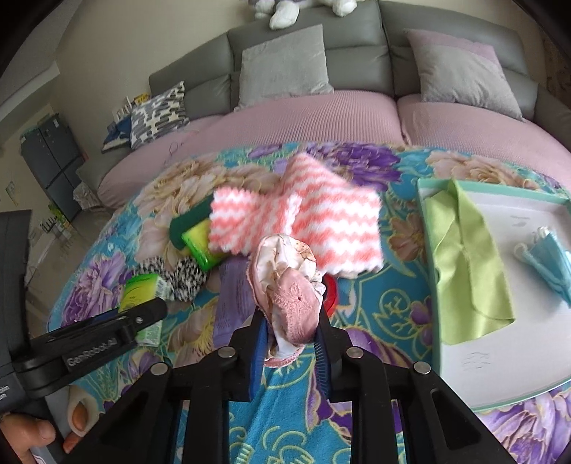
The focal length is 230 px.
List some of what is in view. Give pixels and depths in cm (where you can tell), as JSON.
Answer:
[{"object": "bunched pink cloth", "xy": [291, 285], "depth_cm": 10.2}, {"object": "blue face mask", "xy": [550, 263]}, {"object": "light green cloth", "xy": [466, 256], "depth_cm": 15.6}]

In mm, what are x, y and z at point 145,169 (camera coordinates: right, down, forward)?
(-592, -277, 795)

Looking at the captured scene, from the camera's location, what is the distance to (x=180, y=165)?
52.3cm

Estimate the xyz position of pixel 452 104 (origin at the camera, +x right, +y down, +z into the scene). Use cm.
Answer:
(51.1, -41.2, 46.9)

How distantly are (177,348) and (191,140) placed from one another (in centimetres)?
71.1

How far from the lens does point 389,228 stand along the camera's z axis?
221 millimetres

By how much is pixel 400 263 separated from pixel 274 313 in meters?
0.145

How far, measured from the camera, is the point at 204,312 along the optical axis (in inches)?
8.24

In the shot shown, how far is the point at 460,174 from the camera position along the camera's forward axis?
25.1 cm

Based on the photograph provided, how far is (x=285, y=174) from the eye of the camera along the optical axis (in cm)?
22.7

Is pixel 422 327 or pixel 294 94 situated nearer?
pixel 422 327

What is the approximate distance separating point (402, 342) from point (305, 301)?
0.104 m

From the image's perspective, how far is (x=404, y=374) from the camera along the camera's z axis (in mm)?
63

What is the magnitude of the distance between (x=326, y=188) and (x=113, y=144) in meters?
1.569

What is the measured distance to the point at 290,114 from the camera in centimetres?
57.8

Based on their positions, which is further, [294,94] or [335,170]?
[294,94]

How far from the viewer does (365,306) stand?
17.2cm

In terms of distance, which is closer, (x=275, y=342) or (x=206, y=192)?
(x=275, y=342)
